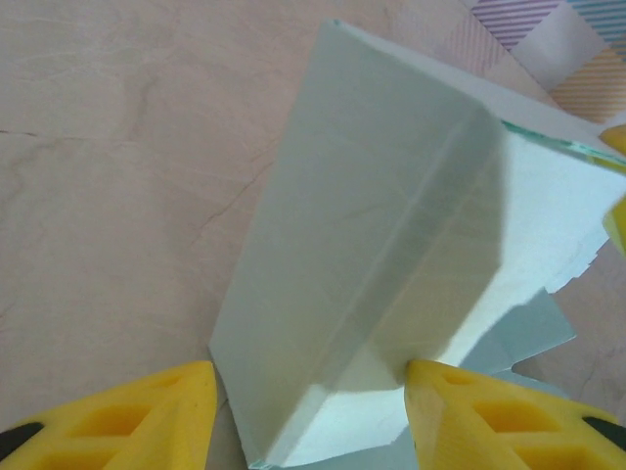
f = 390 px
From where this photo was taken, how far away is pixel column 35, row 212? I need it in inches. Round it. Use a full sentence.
Pixel column 35, row 212 lies at roughly 5 inches from the camera.

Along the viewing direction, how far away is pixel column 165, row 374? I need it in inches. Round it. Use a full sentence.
Pixel column 165, row 374 lies at roughly 3 inches from the camera.

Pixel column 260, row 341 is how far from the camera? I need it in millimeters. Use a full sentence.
Pixel column 260, row 341 is at a depth of 97 millimeters.

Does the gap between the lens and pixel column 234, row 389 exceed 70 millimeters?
yes

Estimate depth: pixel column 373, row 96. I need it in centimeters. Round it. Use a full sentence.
Relative to the camera, pixel column 373, row 96 sits at a depth of 7 centimeters.

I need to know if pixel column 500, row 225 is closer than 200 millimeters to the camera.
yes

